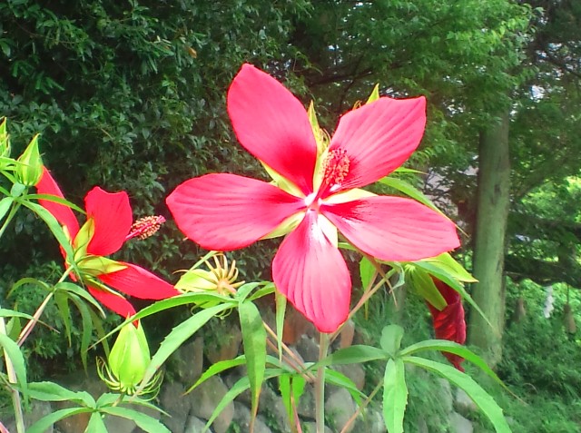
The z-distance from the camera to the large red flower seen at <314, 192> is 510 mm.
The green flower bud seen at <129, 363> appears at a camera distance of 595 mm.
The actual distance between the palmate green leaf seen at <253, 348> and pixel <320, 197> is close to 96 mm.
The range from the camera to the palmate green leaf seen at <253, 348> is 460 mm.
